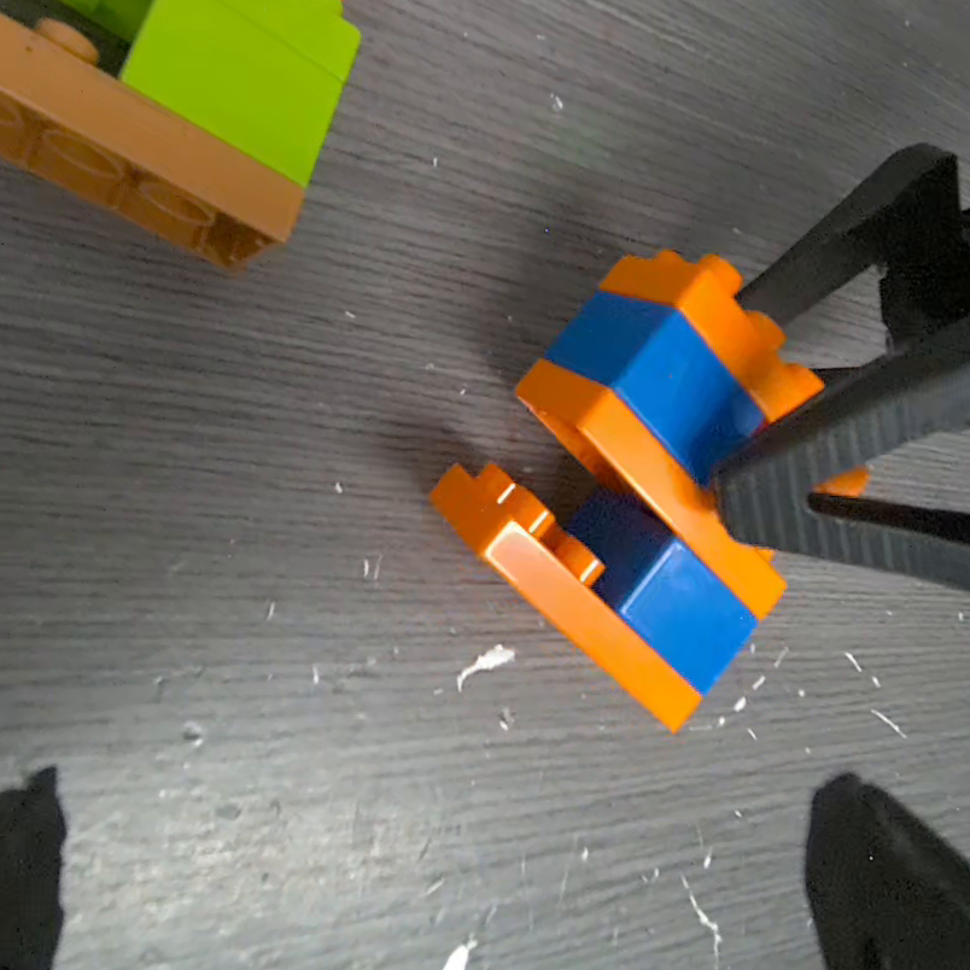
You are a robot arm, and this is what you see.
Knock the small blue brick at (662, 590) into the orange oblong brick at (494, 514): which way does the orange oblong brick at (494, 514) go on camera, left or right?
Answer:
left
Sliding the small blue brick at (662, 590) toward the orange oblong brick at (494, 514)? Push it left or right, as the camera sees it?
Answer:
left
